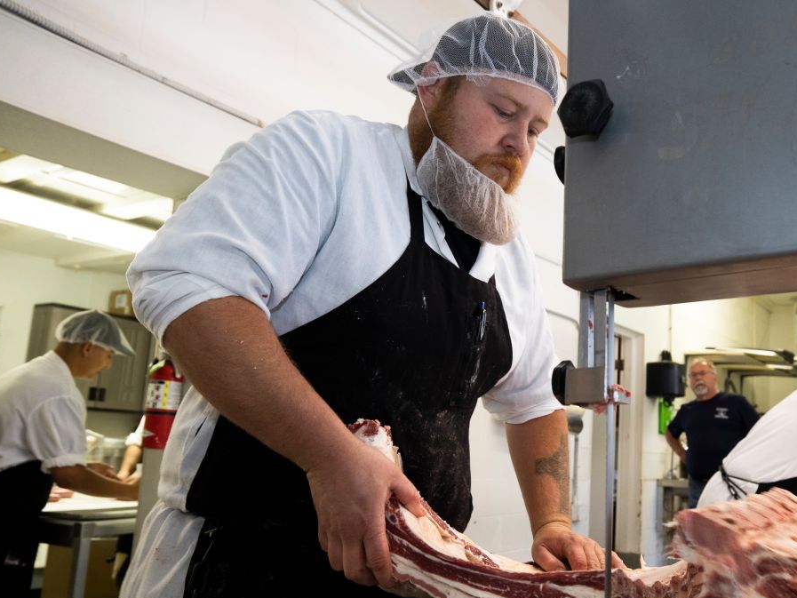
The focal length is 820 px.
<question>How wide is the rolled-up sleeve at <242, 227> from the gripper's point of view?
[A] 0.21 meters
[B] 0.14 meters</question>
<answer>A</answer>
